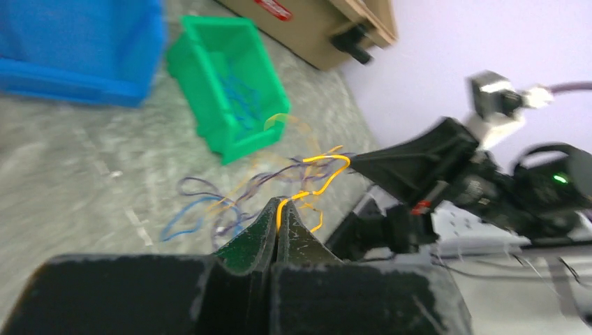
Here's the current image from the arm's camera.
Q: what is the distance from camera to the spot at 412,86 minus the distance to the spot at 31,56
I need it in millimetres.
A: I'd say 428 mm.
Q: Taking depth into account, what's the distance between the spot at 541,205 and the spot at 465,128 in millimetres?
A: Around 104 mm.
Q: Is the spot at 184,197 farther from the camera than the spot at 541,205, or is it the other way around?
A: It's the spot at 184,197.
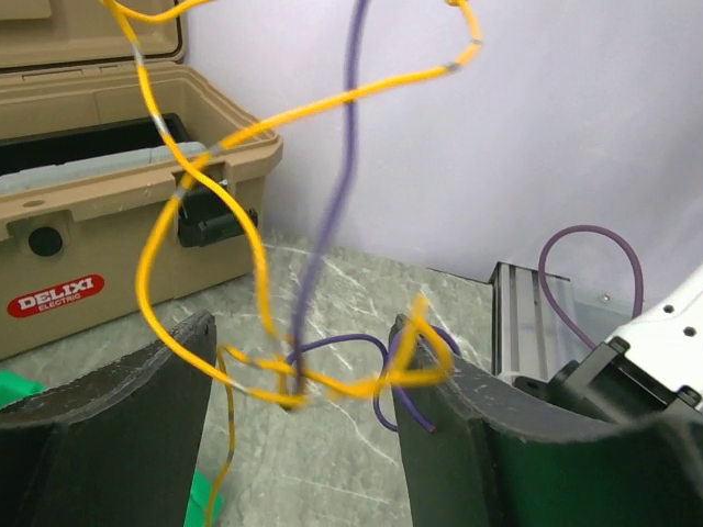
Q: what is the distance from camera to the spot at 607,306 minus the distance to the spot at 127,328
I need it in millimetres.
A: I'd say 143 mm.
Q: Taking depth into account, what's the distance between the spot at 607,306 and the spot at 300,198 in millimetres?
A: Around 420 mm.
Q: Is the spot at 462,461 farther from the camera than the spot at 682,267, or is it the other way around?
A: It's the spot at 682,267.
